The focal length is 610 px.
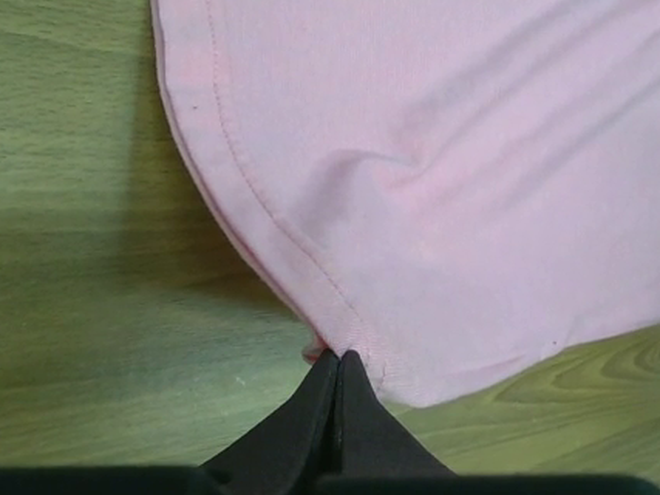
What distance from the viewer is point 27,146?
7.35 inches

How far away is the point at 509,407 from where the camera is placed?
30.7 cm

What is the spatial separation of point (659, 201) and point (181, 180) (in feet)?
1.010

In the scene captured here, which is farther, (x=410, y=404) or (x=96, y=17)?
(x=410, y=404)

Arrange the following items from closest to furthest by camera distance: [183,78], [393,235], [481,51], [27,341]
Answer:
[27,341], [183,78], [393,235], [481,51]

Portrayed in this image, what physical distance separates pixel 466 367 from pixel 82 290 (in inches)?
6.79

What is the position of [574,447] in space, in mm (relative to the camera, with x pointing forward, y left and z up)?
(340, -144, -117)

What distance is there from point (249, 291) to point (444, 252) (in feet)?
0.317

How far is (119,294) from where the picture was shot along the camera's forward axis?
20.2 cm

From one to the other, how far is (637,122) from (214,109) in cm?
26.6

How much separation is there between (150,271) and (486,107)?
0.562 feet

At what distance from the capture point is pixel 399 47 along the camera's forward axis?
258 mm

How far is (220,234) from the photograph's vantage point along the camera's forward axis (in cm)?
21.9

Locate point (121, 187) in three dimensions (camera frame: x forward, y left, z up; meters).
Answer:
(0.201, 0.067, 0.019)

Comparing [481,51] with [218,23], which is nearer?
[218,23]

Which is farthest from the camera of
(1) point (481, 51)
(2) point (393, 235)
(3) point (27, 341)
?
(1) point (481, 51)

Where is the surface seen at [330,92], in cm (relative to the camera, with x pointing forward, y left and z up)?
(24.1, 0.0, 6.0)

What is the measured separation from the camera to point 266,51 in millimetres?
226

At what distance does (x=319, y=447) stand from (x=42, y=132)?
14.7 cm

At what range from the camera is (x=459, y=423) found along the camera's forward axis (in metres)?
0.288

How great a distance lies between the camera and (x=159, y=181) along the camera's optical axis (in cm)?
20.8

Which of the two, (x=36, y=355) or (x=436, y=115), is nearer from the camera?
(x=36, y=355)

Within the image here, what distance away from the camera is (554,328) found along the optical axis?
0.323 m
